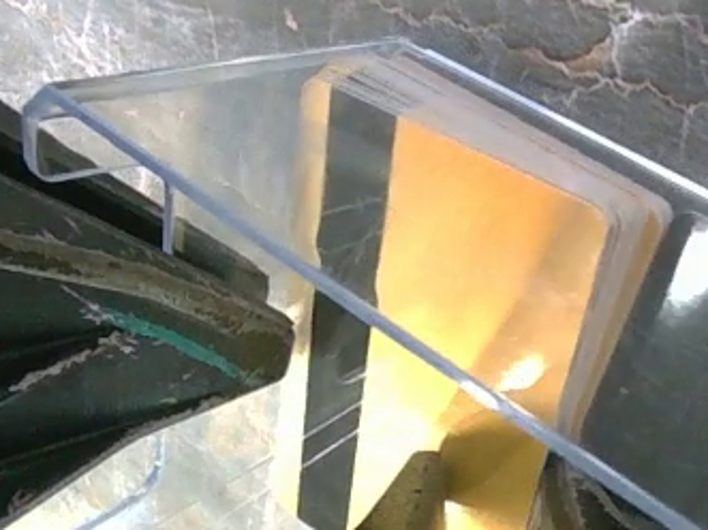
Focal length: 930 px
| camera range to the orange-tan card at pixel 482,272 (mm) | 118 |
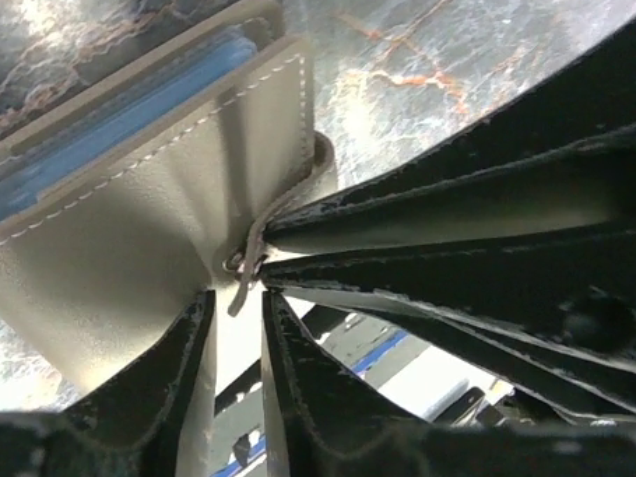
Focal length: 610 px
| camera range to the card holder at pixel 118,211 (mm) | 107 |
